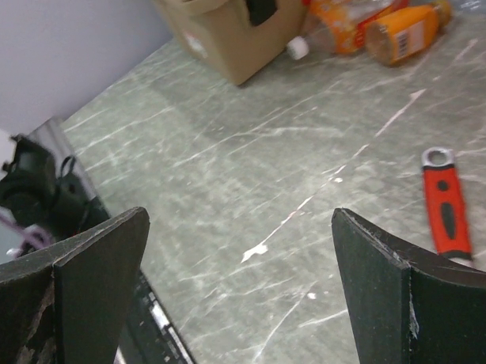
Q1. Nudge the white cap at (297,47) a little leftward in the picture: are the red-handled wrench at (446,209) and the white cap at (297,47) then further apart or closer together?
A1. further apart

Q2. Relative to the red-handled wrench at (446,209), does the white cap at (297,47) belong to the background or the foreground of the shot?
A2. the background

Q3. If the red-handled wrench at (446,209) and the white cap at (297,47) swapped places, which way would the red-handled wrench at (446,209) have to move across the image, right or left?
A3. left

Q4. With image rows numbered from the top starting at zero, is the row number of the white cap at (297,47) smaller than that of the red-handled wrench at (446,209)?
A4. yes

